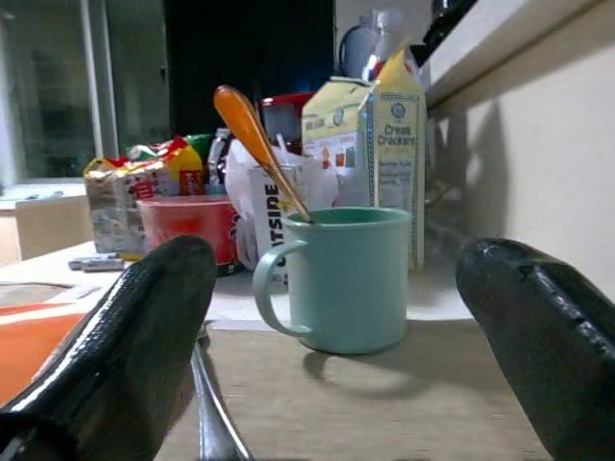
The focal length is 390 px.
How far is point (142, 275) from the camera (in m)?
0.070
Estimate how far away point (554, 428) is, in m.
0.069
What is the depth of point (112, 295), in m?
0.066
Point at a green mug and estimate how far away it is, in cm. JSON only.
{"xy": [345, 279], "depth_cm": 21.7}
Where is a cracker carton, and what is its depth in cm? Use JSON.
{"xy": [370, 144], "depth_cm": 36.5}
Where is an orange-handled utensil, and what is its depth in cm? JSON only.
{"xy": [255, 133], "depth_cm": 17.9}
